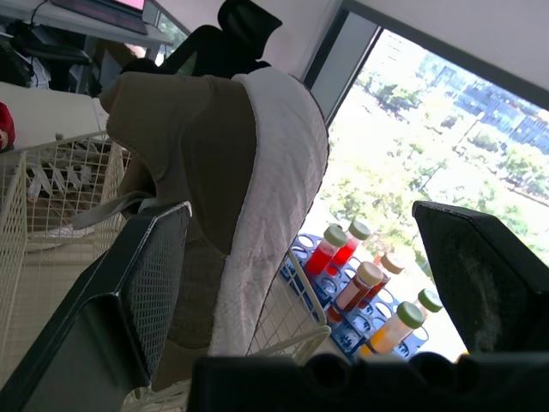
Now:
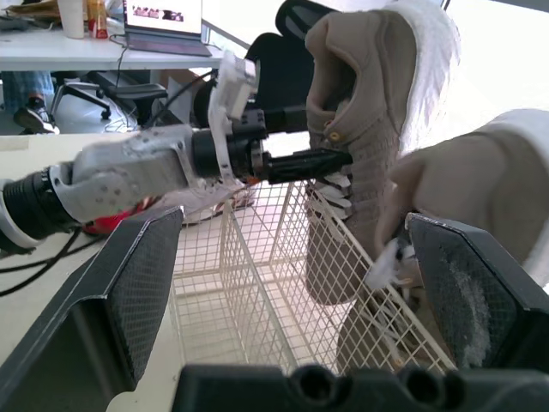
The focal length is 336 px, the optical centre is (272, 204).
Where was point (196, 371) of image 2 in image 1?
on the gripper
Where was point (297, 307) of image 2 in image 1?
hidden
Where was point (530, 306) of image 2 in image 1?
on the gripper
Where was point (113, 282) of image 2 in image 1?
on the gripper
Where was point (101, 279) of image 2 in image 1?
on the gripper
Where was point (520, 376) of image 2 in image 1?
on the gripper
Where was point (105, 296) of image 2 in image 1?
on the gripper
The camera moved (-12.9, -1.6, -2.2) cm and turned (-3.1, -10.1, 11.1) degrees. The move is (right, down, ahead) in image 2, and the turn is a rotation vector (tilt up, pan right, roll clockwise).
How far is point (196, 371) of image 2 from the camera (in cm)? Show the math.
Match in image 1: it moves with the camera, so can't triangulate
Depth by eye ≈ 4.7 cm
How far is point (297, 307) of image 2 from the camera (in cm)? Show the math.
Match in image 1: hidden, so can't triangulate
Depth by eye ≈ 41.7 cm
